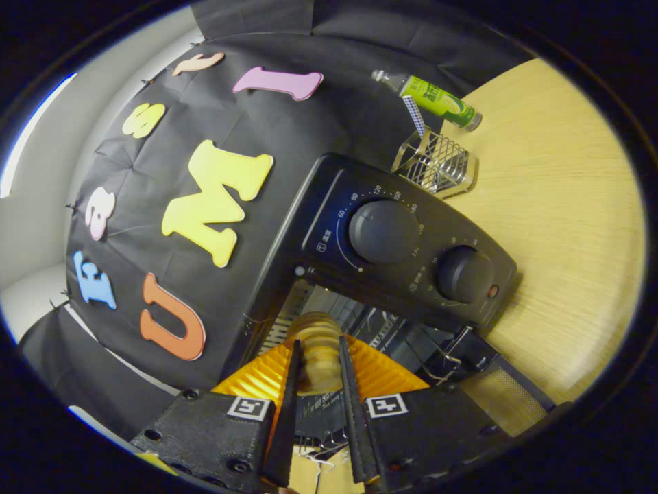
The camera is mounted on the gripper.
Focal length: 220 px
Now find how far the surface at (x=200, y=160) is from the surface at (x=181, y=346). I need it in mm. Leave out the unit.

717

What's farther from the viewpoint: the surface at (x=133, y=226) or the surface at (x=425, y=232)?

surface at (x=133, y=226)

Say the depth of the black toaster oven at (x=404, y=240). I need it in mm. Leave out the unit.

105

the depth at the surface at (x=200, y=160), in mm? Leave out the unit.

590

How far off is the surface at (x=222, y=118) from the black toaster oven at (x=404, y=240), in mm? Leave out the unit.

796

Checking: how far is the surface at (x=181, y=346) from my camera right now, in mm? Leave out the unit.

568

Estimate the camera's range to the surface at (x=205, y=233). I need it in mm. Leave out the unit.

567

